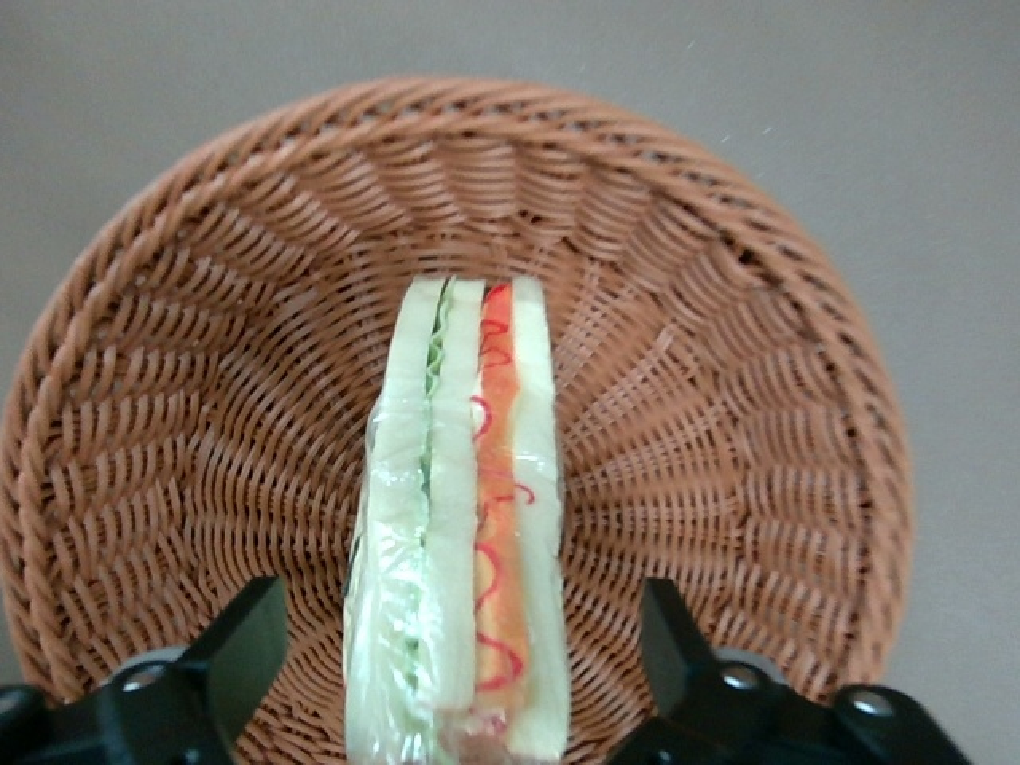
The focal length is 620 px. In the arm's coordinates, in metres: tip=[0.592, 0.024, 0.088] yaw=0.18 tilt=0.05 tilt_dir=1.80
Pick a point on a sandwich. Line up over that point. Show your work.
Sandwich: at (462, 526)
Going straight down, the gripper lands at: (468, 588)
Gap right in the picture ≈ 0.000 m
Gap up in the picture ≈ 0.020 m
Picture right, in the arm's axes = (cos(yaw), sin(yaw)) = (cos(0.18), sin(0.18)) = (0.984, 0.179)
Picture up, in the arm's axes = (-sin(yaw), cos(yaw)) = (-0.179, 0.984)
Move = gap right · picture right + gap up · picture up = 0.000 · (0.984, 0.179) + 0.020 · (-0.179, 0.984) = (-0.004, 0.020) m
Target = tip + move = (0.592, 0.024) + (-0.004, 0.020) = (0.588, 0.044) m
Length of the move = √((-0.004)² + 0.020²) = 0.02040 m
Lined up before moving (within 0.02 m)? 0.02040 ≥ 0.02, so no
